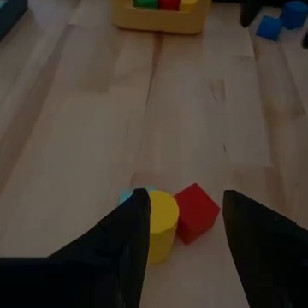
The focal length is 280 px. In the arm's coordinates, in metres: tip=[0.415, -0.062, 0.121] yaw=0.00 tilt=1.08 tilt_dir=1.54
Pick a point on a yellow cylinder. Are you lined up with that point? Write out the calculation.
Yellow cylinder: pixel (162, 220)
Going straight down, the gripper lands at: (171, 292)
Gap right in the image ≈ -0.009 m
Gap up in the image ≈ 0.022 m
Image right, in the arm's axes = (cos(yaw), sin(yaw)) = (cos(0.00), sin(0.00)) = (1.000, 0.000)
Image up, in the arm's axes = (-sin(yaw), cos(yaw)) = (0.000, 1.000)
Move = gap right × image right + gap up × image up = -0.009 × (1.000, 0.000) + 0.022 × (0.000, 1.000) = (-0.009, 0.022) m
New position = tip + move = (0.415, -0.062) + (-0.009, 0.022) = (0.406, -0.040) m
Distance to move = √((-0.009)² + 0.022²) = 0.024 m
Lined up (within 0.02 m)? 0.024 ≥ 0.02, so no
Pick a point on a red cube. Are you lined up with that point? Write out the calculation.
Red cube: pixel (195, 210)
Going straight down, the gripper lands at: (171, 292)
Gap right in the image ≈ 0.015 m
Gap up in the image ≈ 0.046 m
Image right, in the arm's axes = (cos(yaw), sin(yaw)) = (cos(0.00), sin(0.00)) = (1.000, 0.000)
Image up, in the arm's axes = (-sin(yaw), cos(yaw)) = (0.000, 1.000)
Move = gap right × image right + gap up × image up = 0.015 × (1.000, 0.000) + 0.046 × (0.000, 1.000) = (0.015, 0.046) m
New position = tip + move = (0.415, -0.062) + (0.015, 0.046) = (0.430, -0.016) m
Distance to move = √(0.015² + 0.046²) = 0.048 m
Lined up (within 0.02 m)? 0.048 ≥ 0.02, so no
